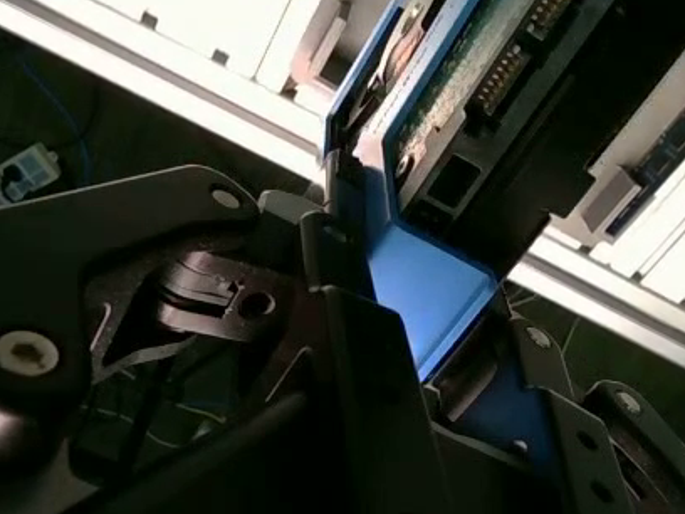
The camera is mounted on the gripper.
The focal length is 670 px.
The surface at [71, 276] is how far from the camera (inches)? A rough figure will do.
It's about 3 in away.
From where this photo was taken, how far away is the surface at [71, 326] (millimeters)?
Estimated at 73 mm.
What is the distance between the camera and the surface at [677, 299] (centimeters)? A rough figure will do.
41 cm from the camera.
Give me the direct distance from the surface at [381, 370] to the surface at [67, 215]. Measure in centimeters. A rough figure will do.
Roughly 5 cm in a straight line.
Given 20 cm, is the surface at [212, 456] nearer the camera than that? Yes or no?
yes
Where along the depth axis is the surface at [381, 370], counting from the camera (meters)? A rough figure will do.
Looks like 0.09 m.
